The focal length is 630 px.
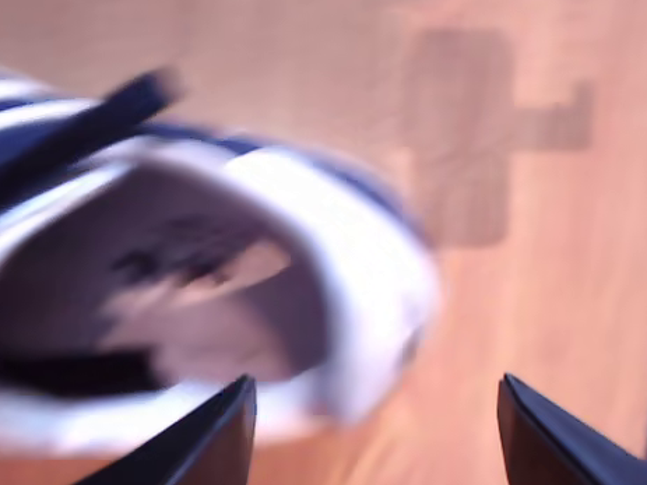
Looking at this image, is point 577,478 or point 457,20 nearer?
point 577,478

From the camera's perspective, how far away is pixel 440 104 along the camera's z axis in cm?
22.3

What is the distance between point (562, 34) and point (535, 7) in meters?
0.013

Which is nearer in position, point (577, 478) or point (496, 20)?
point (577, 478)

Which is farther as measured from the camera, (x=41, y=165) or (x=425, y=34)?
(x=425, y=34)

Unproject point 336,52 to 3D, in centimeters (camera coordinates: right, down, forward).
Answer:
(0.5, -6.7, 22.7)

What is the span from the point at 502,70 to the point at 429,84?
2.5 cm

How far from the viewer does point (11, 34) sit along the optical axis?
246 millimetres

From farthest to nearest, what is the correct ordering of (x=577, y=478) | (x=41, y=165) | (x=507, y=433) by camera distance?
(x=41, y=165)
(x=507, y=433)
(x=577, y=478)

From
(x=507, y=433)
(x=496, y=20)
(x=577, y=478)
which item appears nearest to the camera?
(x=577, y=478)

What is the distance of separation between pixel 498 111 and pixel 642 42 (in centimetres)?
5.2

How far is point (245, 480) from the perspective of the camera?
4.82 inches

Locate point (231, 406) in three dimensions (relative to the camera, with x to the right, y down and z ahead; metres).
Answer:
(-0.016, 0.029, 0.115)

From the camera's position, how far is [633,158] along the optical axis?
21.4 centimetres

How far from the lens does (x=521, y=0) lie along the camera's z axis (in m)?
0.215

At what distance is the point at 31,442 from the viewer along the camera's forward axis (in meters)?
0.160

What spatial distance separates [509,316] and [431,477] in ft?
0.223

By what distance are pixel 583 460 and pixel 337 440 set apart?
0.519 ft

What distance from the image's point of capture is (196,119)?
0.238 metres

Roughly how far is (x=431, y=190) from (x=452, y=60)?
46mm

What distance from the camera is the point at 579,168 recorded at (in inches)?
8.54

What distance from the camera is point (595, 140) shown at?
21.5cm

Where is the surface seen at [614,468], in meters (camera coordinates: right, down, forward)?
(0.042, 0.033, 0.089)
